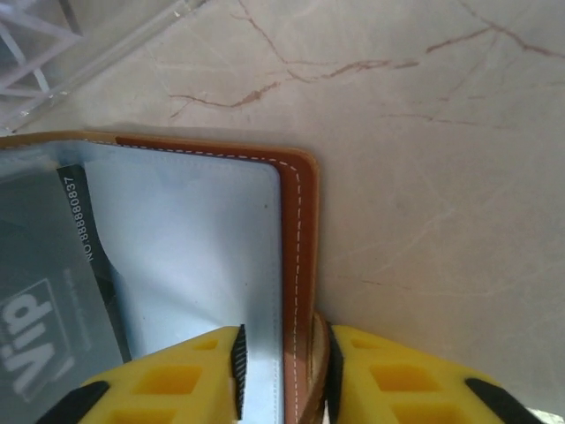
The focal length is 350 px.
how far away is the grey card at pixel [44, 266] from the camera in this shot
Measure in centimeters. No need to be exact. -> Around 10 centimeters.
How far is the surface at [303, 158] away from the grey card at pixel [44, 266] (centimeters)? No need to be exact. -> Somewhere around 8 centimeters.
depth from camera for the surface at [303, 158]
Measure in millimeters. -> Its depth is about 75 millimeters.
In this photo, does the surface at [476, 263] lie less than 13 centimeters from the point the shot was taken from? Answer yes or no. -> yes
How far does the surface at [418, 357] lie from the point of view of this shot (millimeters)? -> Estimated at 70 millimeters.
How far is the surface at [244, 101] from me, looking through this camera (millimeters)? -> That's 79 millimeters.
